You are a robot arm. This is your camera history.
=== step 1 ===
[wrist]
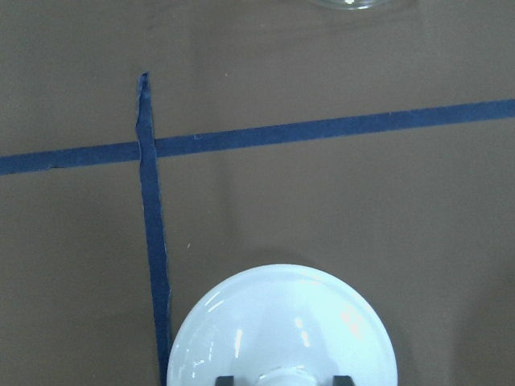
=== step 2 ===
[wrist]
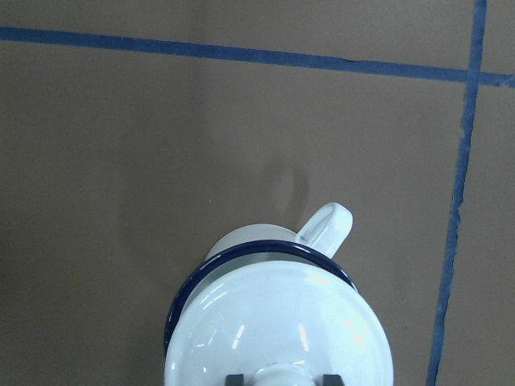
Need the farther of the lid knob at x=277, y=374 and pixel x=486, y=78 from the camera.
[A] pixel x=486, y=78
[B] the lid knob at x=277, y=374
A
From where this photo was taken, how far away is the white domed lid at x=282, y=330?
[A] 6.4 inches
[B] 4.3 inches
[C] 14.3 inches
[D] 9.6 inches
A
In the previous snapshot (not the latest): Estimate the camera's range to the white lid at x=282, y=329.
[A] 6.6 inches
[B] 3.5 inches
A
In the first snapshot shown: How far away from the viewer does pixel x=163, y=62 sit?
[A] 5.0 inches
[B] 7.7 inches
B
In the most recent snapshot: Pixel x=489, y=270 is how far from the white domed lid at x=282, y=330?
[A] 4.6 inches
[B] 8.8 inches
B
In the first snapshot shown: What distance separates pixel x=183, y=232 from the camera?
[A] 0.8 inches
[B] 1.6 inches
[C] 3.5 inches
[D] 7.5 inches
D
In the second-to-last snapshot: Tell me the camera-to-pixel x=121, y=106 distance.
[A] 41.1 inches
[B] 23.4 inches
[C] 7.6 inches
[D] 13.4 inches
C
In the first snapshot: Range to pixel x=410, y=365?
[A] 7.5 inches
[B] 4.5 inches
A
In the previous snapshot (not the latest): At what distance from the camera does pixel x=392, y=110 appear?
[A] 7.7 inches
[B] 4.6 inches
A
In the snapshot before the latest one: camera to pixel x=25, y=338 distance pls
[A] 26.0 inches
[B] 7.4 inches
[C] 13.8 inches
B
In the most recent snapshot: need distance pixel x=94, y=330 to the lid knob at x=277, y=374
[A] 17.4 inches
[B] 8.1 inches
B
